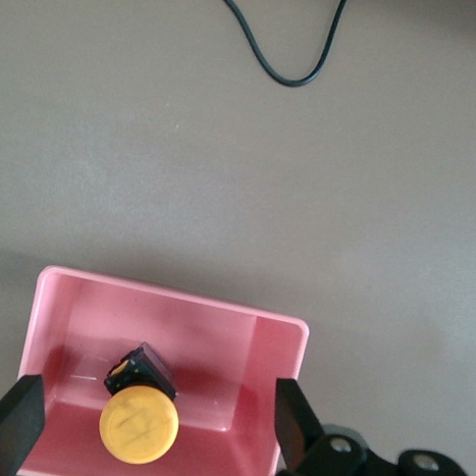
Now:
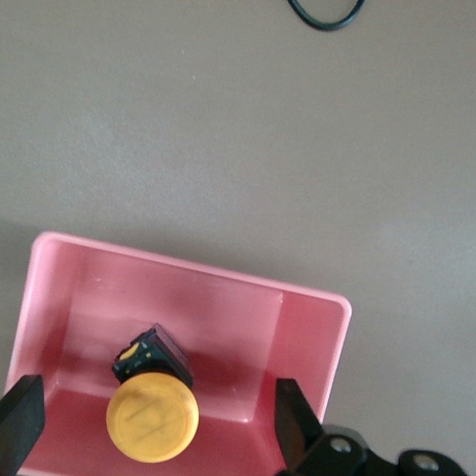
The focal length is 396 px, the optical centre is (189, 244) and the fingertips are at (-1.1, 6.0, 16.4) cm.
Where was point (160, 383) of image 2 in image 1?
[146, 395]
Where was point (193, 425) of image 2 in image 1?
[173, 431]
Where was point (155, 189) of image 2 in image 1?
[143, 223]
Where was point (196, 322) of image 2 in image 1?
[179, 341]
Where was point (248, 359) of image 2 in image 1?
[225, 374]
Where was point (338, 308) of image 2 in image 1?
[300, 330]
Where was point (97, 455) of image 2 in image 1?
[90, 458]
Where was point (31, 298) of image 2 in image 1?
[35, 322]
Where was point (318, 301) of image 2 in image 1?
[284, 324]
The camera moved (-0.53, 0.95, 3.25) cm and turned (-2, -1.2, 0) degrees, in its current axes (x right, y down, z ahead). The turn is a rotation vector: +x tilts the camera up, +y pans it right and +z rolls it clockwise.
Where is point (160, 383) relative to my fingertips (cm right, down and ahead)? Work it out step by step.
Same point in image 1: (146, 395)
Lens distortion: small
With the camera's turn undone = (146, 395) rotated by (2, 1.2, 0) degrees = (155, 379)
Parallax in x = 155 − 160 = -5 px, too small to triangulate
Estimated depth ≈ 16.6 cm
Right of the camera = (x − centre x) × depth ÷ focal length = (160 − 189) × 16.6 ÷ 396 = -1.2 cm
Down from the camera = (y − centre y) × depth ÷ focal length = (383 − 244) × 16.6 ÷ 396 = 5.8 cm
Offset = (right, down, depth) − fingertips = (-1.2, 5.8, 16.6) − (-1.1, 6.0, 16.4) = (-0.1, -0.2, 0.2) cm
Between the fingers? yes
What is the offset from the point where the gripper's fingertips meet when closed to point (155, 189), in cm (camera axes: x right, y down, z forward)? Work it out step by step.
Same point in image 1: (143, 223)
Lens distortion: small
With the camera's turn undone = (143, 223) rotated by (2, 1.2, 0) degrees = (151, 209)
Parallax in y = 209 − 189 = 20 px
Pixels from centre = 209 − 244 = -35 px
Depth = (focal length × move down − pixels from centre × move ahead) ÷ parallax = (396 × 0.95 − (-35) × 3.25) ÷ 20 = (376.2 − (-113.75)) ÷ 20 = 489.95 ÷ 20 = 24.5 cm
Right of the camera = (x − centre x) × depth ÷ focal length = (155 − 189) × 24.5 ÷ 396 = -2.1 cm
Down from the camera = (y − centre y) × depth ÷ focal length = (189 − 244) × 24.5 ÷ 396 = -3.4 cm
Offset = (right, down, depth) − fingertips = (-2.1, -3.4, 24.5) − (-1.1, 6.0, 16.4) = (-1.0, -9.4, 8.1) cm
Between the fingers? no
